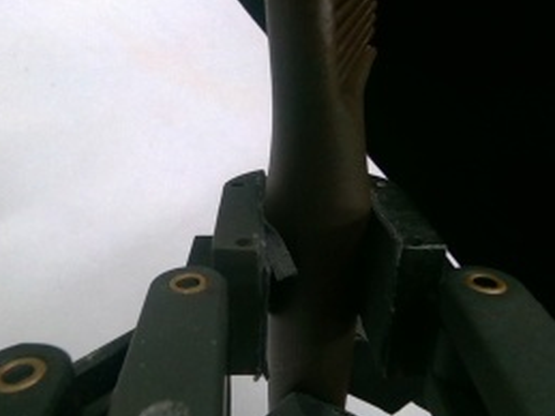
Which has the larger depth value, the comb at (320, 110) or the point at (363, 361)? The point at (363, 361).
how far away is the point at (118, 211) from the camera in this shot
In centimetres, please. About 23.0 cm.
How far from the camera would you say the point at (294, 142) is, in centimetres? About 8.3 cm.
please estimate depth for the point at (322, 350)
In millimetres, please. About 97 mm.
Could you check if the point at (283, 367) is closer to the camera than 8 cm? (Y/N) N.
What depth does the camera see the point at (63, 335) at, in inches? About 7.3 in.
